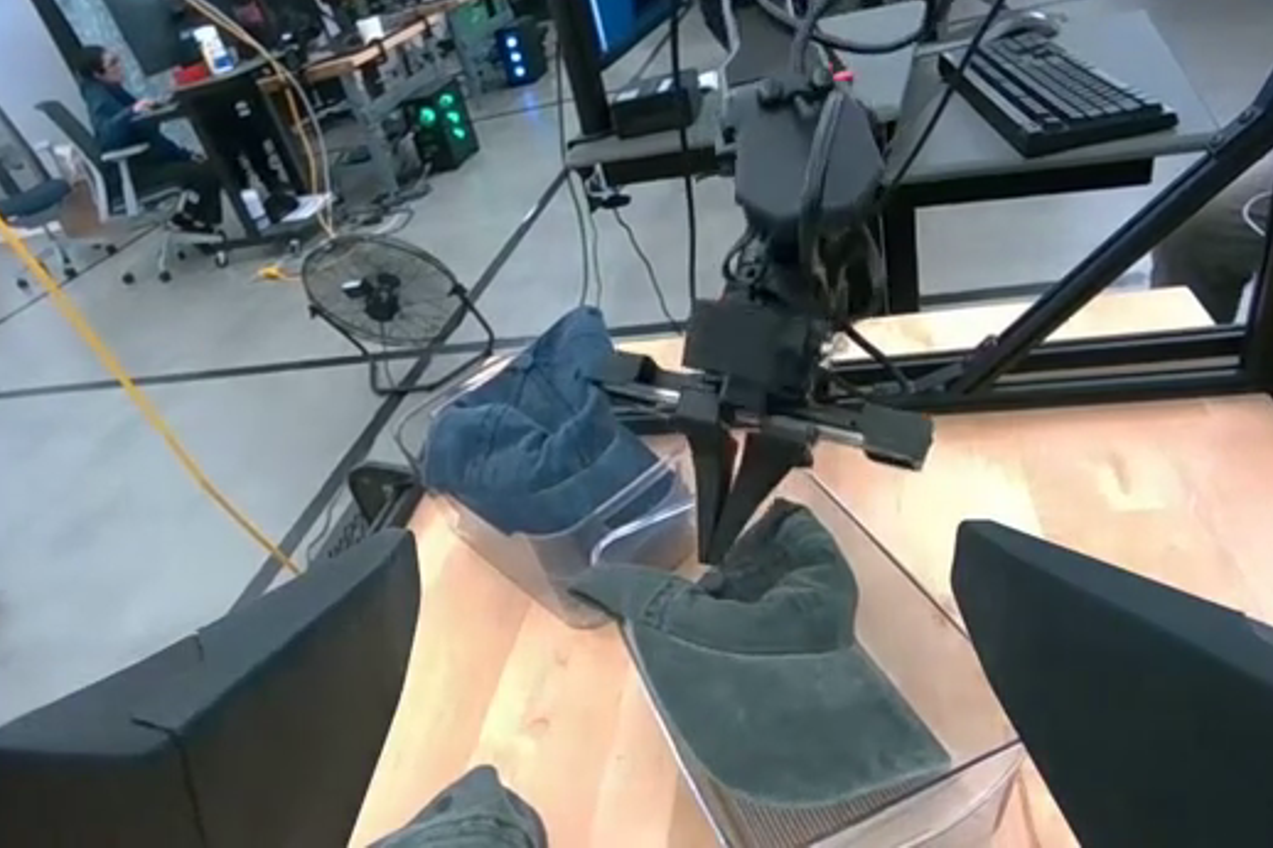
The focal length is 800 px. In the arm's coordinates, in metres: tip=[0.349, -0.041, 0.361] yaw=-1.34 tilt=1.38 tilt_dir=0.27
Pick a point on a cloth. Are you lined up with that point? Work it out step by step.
Cloth: at (785, 711)
Going straight down, the gripper lands: below the picture
Gap right in the picture: about 0.025 m
Gap up in the picture: about 0.164 m
Picture right, in the arm's axes = (cos(yaw), sin(yaw)) = (cos(-1.34), sin(-1.34)) = (0.229, -0.973)
Picture up, in the arm's axes = (-sin(yaw), cos(yaw)) = (0.973, 0.229)
Move = gap right * picture right + gap up * picture up = 0.025 * (0.229, -0.973) + 0.164 * (0.973, 0.229) = (0.165, 0.013) m
New position = tip + move = (0.349, -0.041) + (0.165, 0.013) = (0.514, -0.028) m
Length of the move = sqrt(0.165^2 + 0.013^2) = 0.166 m
Lined up (within 0.02 m)? 0.166 >= 0.02, so no
